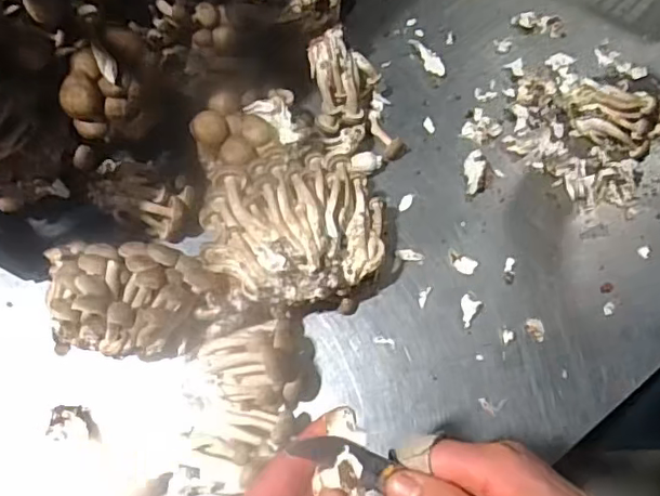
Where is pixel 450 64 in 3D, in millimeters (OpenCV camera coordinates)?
(145, -220, 743)

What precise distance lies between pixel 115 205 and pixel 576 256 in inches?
18.88

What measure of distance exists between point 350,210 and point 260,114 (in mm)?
131

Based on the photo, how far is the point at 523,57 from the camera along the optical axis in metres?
0.740

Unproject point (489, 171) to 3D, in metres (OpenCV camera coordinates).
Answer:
(0.177, -0.085, 0.688)

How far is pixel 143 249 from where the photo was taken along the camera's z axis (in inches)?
21.84

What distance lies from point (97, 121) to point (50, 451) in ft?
1.002

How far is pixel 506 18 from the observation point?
0.769m

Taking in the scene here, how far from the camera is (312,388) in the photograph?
60.5 cm

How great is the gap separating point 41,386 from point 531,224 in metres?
0.525

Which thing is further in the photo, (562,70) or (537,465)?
(562,70)

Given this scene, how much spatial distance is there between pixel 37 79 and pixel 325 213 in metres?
0.299

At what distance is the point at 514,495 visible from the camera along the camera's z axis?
0.288 meters

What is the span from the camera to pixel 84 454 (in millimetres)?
564

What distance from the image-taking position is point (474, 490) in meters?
0.300

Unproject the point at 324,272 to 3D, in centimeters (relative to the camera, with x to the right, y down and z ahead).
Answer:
(-0.5, 2.2, 56.3)

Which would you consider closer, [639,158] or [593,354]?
[593,354]

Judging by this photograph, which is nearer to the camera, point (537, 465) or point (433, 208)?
point (537, 465)

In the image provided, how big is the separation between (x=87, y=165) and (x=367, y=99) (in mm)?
312

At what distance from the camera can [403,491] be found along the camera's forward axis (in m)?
0.302

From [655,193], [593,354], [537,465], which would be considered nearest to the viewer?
[537,465]

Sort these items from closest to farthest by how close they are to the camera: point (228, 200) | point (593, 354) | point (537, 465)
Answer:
point (537, 465)
point (228, 200)
point (593, 354)

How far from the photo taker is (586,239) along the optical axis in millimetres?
665
